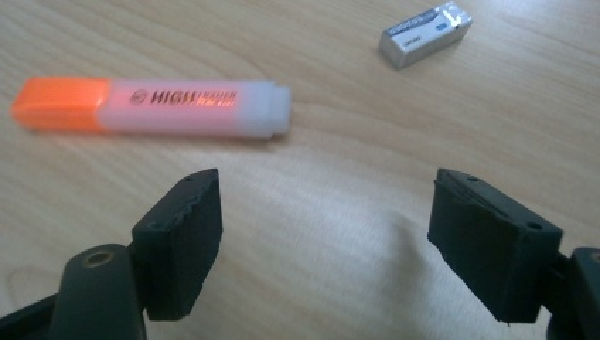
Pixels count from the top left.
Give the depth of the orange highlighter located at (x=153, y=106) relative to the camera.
about 12.9 cm
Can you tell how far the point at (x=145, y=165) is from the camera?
about 13.3 cm
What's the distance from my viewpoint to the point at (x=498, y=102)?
about 14.1 cm
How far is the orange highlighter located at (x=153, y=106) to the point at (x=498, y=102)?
about 15.4 cm
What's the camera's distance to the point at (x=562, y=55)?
about 15.2 cm
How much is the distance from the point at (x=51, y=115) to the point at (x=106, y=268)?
about 11.0 cm
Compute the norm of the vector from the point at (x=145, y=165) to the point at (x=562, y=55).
about 20.6 cm
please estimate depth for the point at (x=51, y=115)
about 13.2 cm
